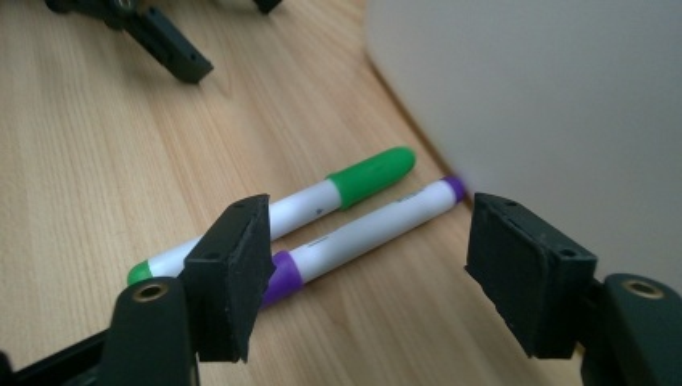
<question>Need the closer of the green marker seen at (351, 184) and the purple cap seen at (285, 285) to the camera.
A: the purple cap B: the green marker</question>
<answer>A</answer>
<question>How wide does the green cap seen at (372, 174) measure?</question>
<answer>0.015 m</answer>
